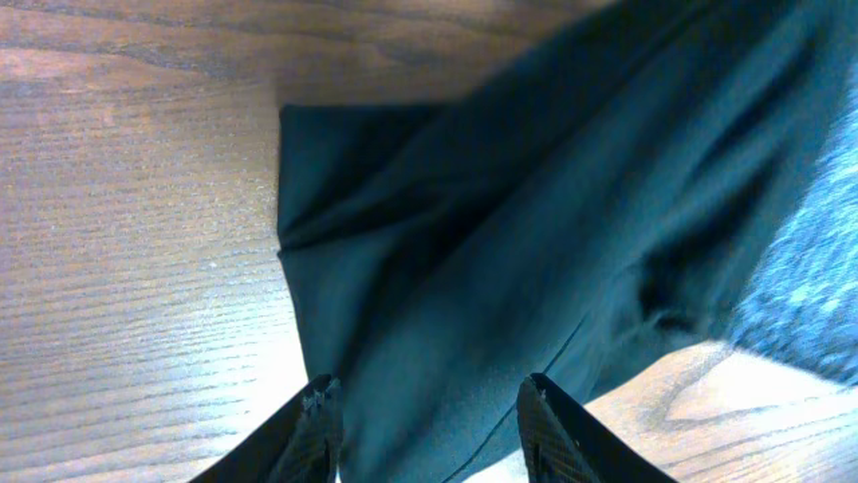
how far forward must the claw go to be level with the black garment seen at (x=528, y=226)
0.138 metres

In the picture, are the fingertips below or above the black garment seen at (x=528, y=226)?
below

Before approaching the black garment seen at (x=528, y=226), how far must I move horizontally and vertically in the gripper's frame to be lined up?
right by 0.051 metres and down by 0.021 metres

